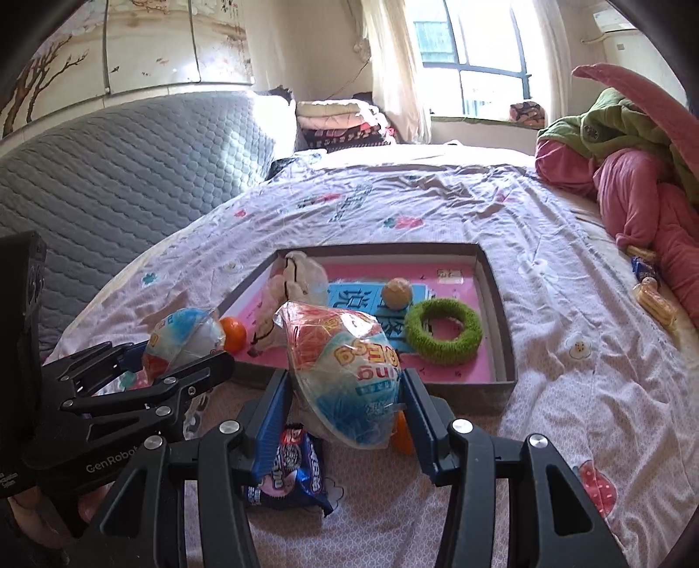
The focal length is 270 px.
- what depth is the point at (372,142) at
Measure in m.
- It's roughly 1.664 m from the lens.
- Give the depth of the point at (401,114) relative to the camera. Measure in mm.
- About 2006 mm.
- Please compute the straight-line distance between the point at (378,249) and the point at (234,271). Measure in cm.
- Somewhere around 24.1 cm.
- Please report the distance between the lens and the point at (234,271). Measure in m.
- 0.422 m.
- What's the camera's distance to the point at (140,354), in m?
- Somewhere near 0.148 m.
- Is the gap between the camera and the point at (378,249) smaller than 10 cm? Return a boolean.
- false
